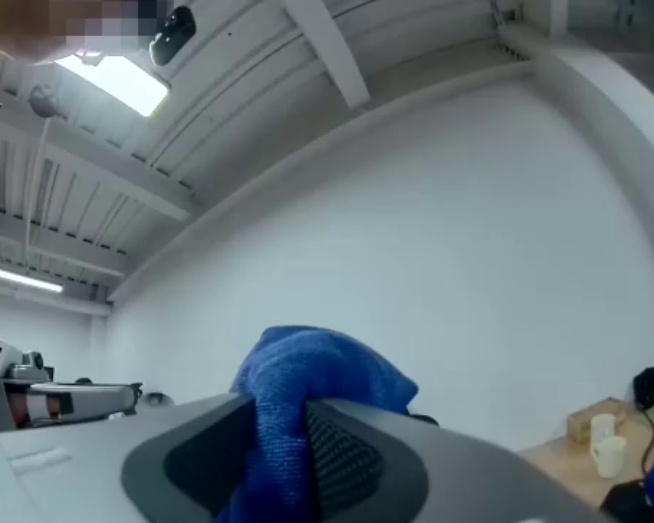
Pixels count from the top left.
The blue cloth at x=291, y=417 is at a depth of 8.6cm.
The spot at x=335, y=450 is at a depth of 6.6cm.
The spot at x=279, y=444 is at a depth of 7.8cm.
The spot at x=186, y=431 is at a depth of 4.7cm.
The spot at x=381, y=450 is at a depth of 5.0cm.
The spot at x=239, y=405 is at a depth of 7.6cm.
